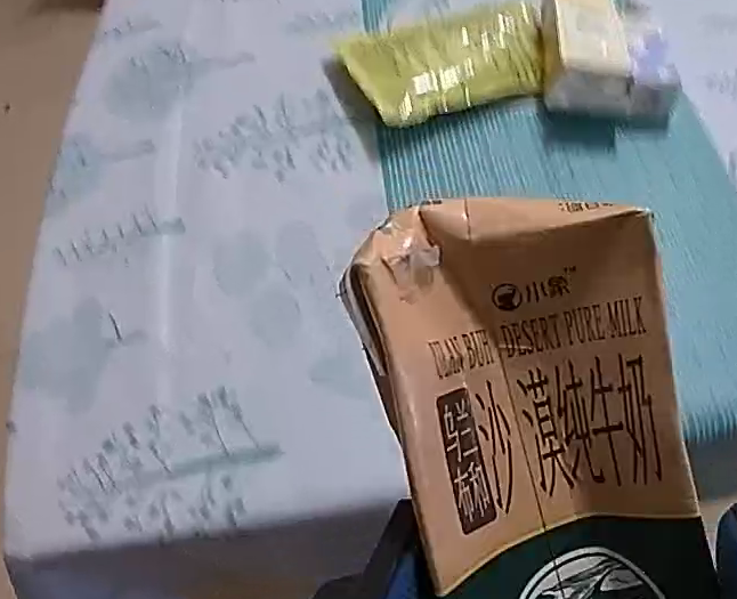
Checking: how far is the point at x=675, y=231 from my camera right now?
39.0 cm
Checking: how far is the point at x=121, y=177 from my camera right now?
46.0 cm
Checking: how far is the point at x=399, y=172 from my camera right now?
43.3 cm
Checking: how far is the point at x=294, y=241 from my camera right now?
41.1 cm
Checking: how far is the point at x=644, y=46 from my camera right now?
43.8 cm
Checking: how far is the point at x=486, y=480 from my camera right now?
9.5 cm
